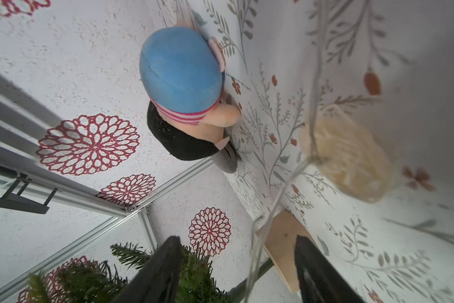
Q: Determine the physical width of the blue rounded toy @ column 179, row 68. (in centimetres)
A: About 7.1 cm.
